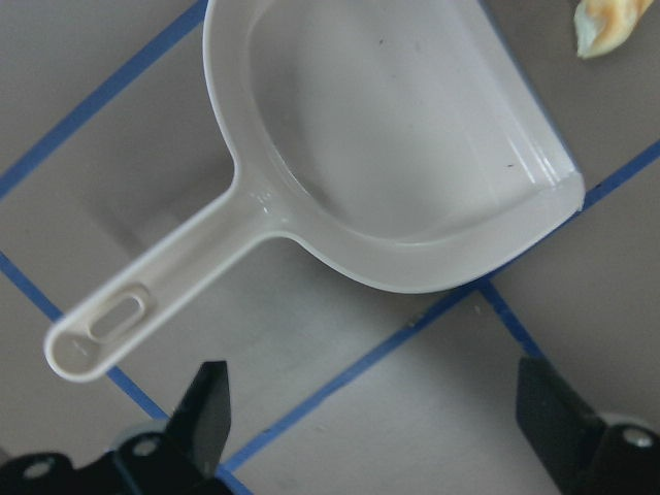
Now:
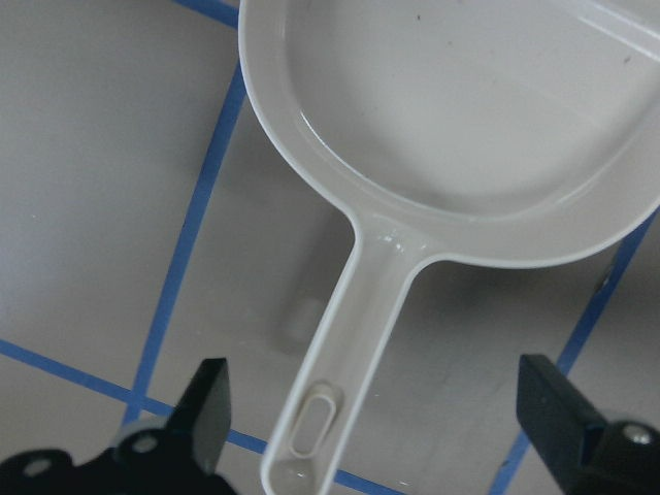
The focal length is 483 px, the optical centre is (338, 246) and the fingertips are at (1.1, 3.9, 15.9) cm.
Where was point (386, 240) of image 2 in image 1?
[257, 199]
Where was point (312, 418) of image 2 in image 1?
[119, 311]
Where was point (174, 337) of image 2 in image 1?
[31, 188]
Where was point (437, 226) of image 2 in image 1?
[308, 214]
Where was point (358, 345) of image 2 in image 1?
[192, 275]
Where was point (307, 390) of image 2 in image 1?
[126, 287]
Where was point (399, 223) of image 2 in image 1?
[275, 191]
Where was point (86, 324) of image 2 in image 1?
out of view
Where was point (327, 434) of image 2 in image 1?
[126, 331]
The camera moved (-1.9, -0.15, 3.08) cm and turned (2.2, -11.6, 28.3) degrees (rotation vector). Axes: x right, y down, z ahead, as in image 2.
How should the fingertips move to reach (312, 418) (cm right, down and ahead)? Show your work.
Match in image 1: (119, 311)
Lens distortion: small
Without the rotation = (119, 311) rotated by (-2.2, 11.6, -28.3) degrees = (280, 394)
Parallax in x = 280 - 312 = -32 px
Pixels from centre = 280 - 338 = -58 px
Depth = (focal length * move right - pixels from centre * move ahead) / parallax = (483 * (-1.9) - (-58) * 3.08) / (-32) = (-917.7 - (-178.64)) / (-32) = -739.06 / (-32) = 23.1 cm
Right of the camera = (x - centre x) * depth / focal length = (312 - 338) * 23.1 / 483 = -1.2 cm
Down from the camera = (y - centre y) * depth / focal length = (418 - 246) * 23.1 / 483 = 8.2 cm
From the fingertips = (right, down, depth) - fingertips = (-1.2, 8.2, 23.1) - (1.1, 3.9, 15.9) = (-2.3, 4.3, 7.2) cm
Between the fingers? no
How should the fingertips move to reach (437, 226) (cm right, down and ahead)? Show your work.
Match in image 1: (308, 214)
Lens distortion: small
Without the rotation = (308, 214) rotated by (-2.2, 11.6, -28.3) degrees = (395, 226)
Parallax in x = 395 - 437 = -42 px
Pixels from centre = 395 - 338 = 57 px
Depth = (focal length * move right - pixels from centre * move ahead) / parallax = (483 * (-1.9) - 57 * 3.08) / (-42) = (-917.7 - 175.56) / (-42) = -1093.26 / (-42) = 26.0 cm
Right of the camera = (x - centre x) * depth / focal length = (437 - 338) * 26.0 / 483 = 5.3 cm
Down from the camera = (y - centre y) * depth / focal length = (226 - 246) * 26.0 / 483 = -1.1 cm
From the fingertips = (right, down, depth) - fingertips = (5.3, -1.1, 26.0) - (1.1, 3.9, 15.9) = (4.2, -5.0, 10.1) cm
Between the fingers? no
